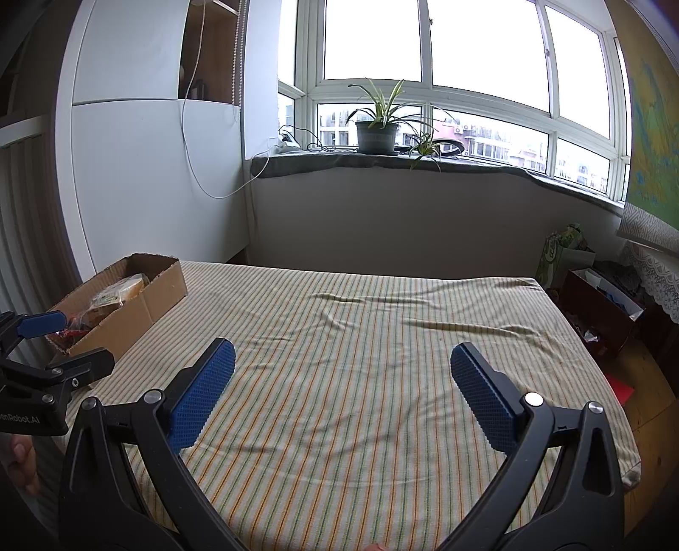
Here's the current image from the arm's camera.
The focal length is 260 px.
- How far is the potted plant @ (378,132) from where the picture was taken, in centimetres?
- Approx. 77.1 cm.
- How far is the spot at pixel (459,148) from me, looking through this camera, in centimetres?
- Approx. 113.4 cm.
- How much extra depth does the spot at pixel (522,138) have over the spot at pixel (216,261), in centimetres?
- Approx. 45.1 cm.
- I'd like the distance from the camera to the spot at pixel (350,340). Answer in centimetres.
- Approx. 31.3 cm.
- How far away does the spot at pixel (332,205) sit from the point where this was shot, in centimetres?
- Approx. 82.5 cm.
